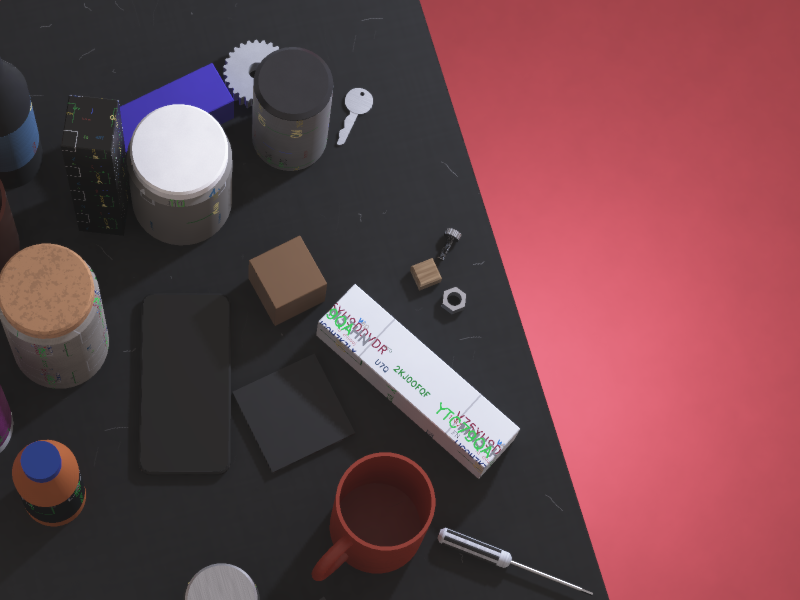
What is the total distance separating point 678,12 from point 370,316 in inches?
44.15

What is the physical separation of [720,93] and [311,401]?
43.87 inches

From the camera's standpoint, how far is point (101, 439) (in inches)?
65.61

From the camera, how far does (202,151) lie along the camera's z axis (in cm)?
162.3

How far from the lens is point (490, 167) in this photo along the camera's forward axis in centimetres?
256.0

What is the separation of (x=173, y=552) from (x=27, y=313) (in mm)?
246

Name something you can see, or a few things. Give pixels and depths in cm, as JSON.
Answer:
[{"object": "cube", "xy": [287, 280], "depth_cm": 167.1}, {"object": "nut", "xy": [453, 293], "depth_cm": 172.4}]

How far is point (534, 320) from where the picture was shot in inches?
98.47

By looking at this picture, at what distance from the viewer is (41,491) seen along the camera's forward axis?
5.068 ft

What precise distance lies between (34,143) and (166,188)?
0.474 ft

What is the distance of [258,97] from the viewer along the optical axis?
5.390 ft

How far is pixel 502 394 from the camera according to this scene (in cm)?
170.6

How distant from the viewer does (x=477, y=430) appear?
165.3 centimetres

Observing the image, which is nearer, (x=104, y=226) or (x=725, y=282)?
(x=104, y=226)

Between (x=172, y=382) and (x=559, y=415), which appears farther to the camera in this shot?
(x=559, y=415)

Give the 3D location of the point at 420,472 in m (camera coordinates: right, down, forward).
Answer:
(0.016, 0.136, 1.575)

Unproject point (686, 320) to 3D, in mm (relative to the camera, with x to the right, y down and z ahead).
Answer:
(361, 26, 2517)
